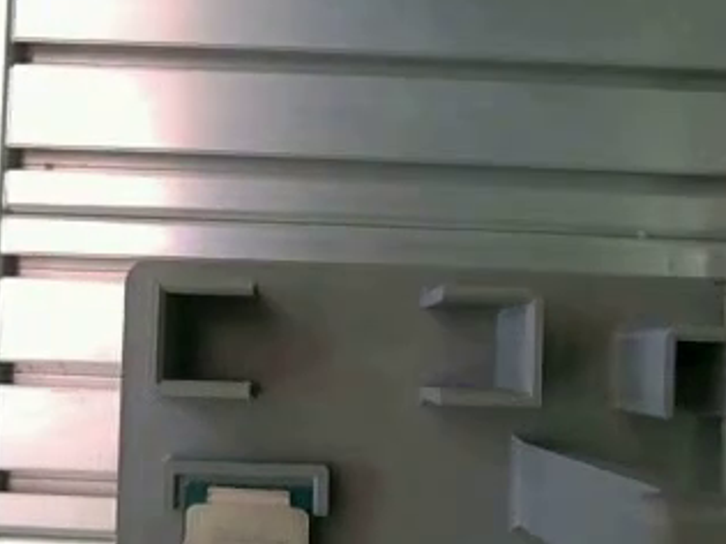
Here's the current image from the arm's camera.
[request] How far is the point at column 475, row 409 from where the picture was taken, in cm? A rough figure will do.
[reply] 33 cm, roughly.
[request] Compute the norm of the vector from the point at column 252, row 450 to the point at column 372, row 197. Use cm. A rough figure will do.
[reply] They're about 10 cm apart.
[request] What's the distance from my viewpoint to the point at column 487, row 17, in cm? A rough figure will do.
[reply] I'd say 35 cm.
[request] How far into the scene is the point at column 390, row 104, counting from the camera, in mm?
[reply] 348 mm from the camera.
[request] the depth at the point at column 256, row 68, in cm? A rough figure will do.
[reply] Roughly 35 cm from the viewpoint.
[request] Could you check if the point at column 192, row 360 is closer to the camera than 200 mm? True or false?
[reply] false
